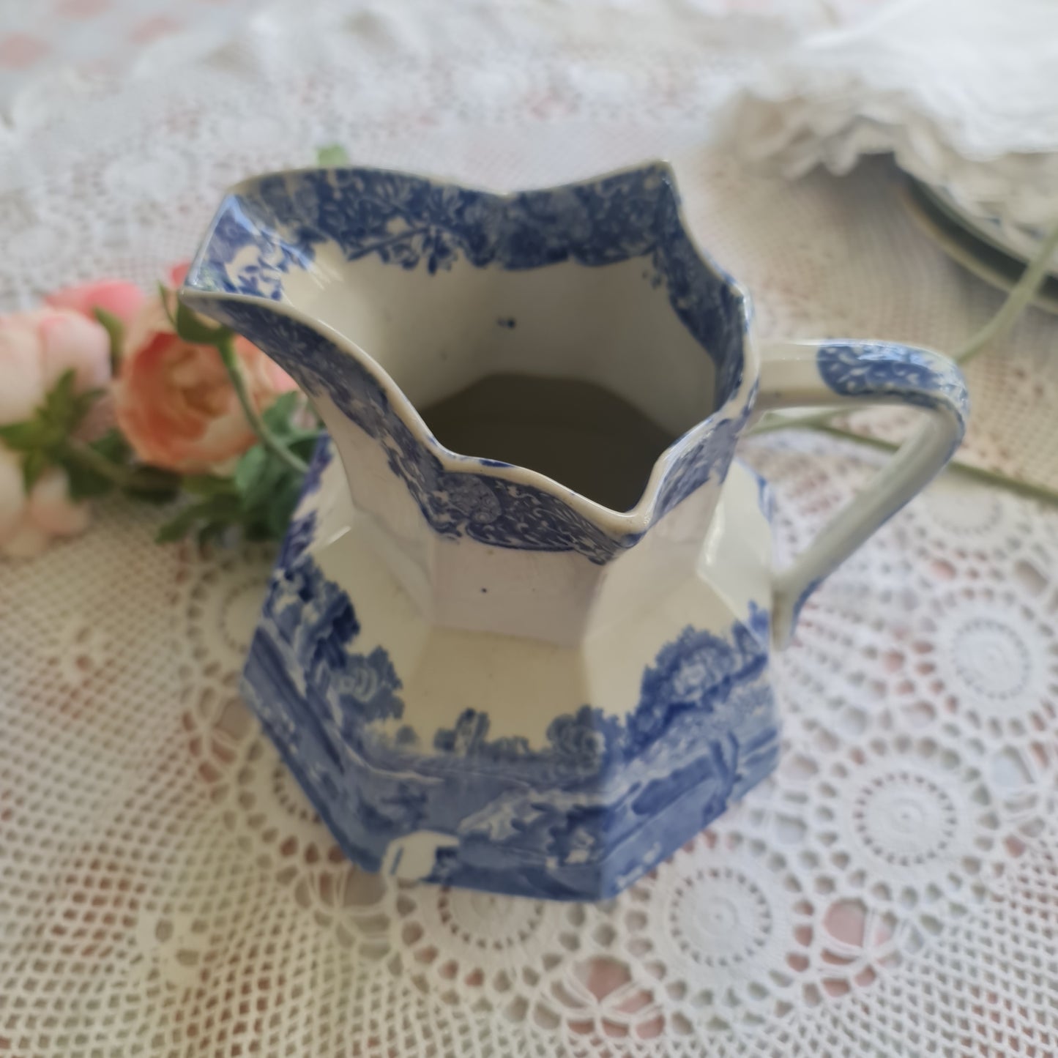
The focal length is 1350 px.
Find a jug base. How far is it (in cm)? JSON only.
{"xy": [513, 713], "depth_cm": 30.3}
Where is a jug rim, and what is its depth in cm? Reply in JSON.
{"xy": [496, 468], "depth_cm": 24.9}
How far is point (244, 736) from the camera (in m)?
0.359
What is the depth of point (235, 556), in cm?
39.4
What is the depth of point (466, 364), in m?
0.331
